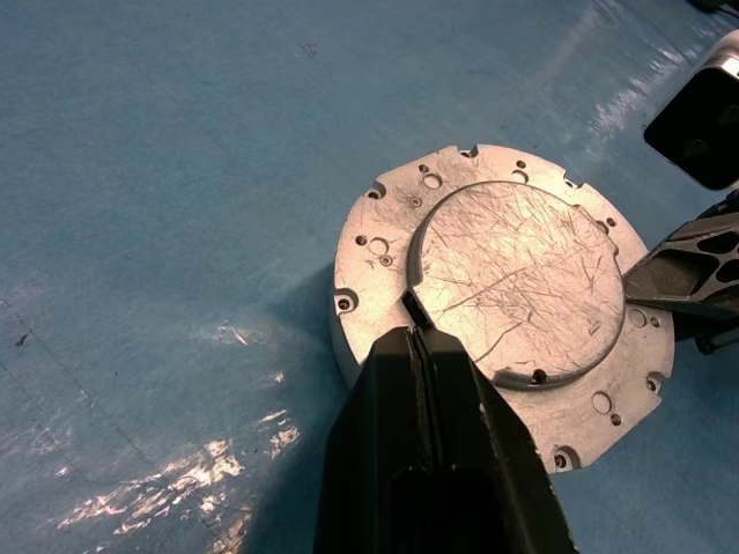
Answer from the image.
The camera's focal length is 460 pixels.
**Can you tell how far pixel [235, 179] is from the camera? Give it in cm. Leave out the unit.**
15.8

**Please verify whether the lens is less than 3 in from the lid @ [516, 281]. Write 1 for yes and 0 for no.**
0

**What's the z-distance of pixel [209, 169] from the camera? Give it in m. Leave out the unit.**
0.156

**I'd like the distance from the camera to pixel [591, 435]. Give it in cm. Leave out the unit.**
10.3

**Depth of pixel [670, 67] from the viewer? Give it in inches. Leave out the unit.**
15.9

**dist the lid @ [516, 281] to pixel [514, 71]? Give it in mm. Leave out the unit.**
224

